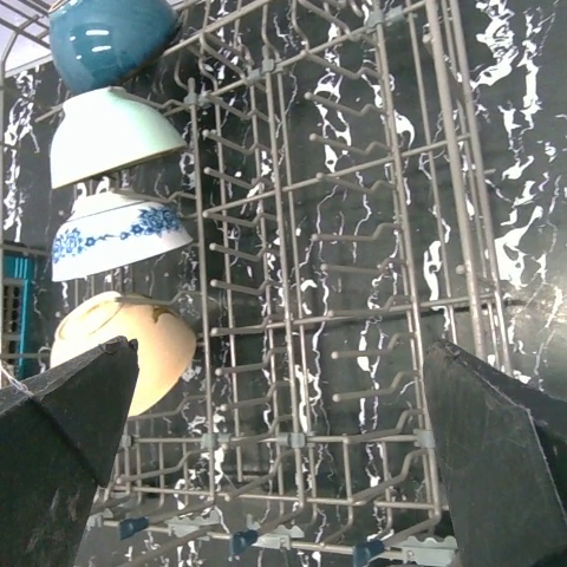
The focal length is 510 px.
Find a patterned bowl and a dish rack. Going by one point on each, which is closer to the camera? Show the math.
Patterned bowl: pixel (119, 229), depth ~ 38.3 cm
Dish rack: pixel (300, 280), depth ~ 44.4 cm
Depths: 38.3 < 44.4
Closer to the camera: patterned bowl
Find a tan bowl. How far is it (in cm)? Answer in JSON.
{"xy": [105, 318], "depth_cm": 38.0}
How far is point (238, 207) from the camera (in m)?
0.484
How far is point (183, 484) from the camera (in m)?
0.486
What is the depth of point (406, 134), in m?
0.410
